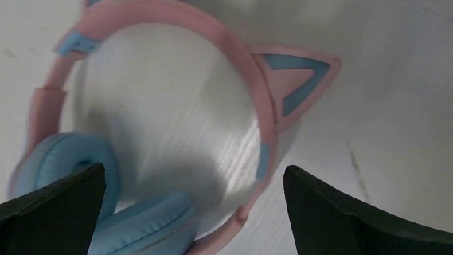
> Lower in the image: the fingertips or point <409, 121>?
the fingertips
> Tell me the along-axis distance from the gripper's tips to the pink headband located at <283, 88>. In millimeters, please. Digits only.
51
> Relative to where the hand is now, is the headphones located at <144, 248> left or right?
left
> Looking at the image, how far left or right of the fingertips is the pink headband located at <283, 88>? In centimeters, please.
right by 5.0
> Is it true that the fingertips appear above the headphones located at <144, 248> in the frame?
yes
